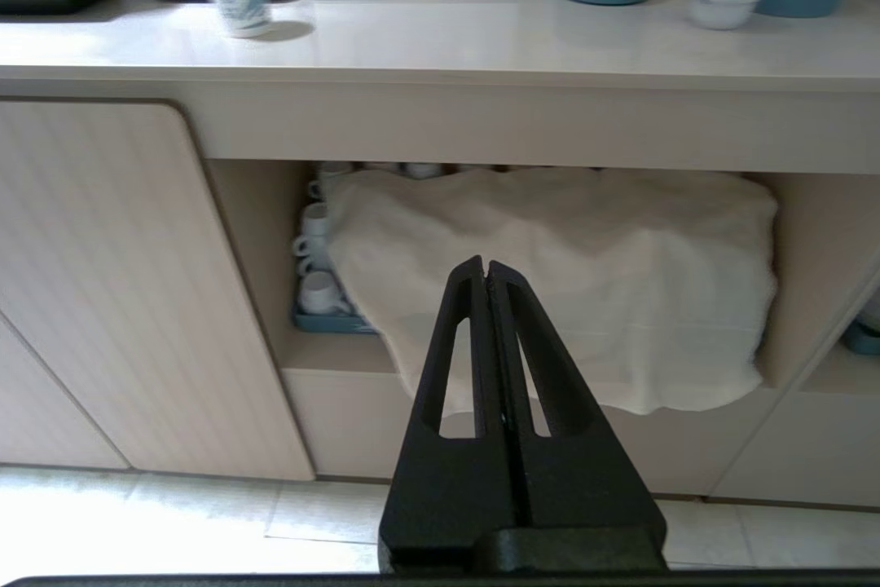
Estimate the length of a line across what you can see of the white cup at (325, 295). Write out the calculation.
Physical size ≈ 7.3 cm
Opposite edges: (325, 271), (325, 314)
Size in pixels = 314 - 271 = 43 px
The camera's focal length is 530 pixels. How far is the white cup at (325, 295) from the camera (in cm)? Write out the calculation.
Depth = focal length · physical size / size in pixels = 530 · 7.3 / 43 = 90.0 cm
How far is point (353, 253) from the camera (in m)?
0.855
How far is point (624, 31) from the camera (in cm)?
60.1
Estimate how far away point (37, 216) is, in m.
0.675
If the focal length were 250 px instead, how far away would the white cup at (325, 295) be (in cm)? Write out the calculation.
Depth = focal length · physical size / size in pixels = 250 · 7.3 / 43 = 42.4 cm
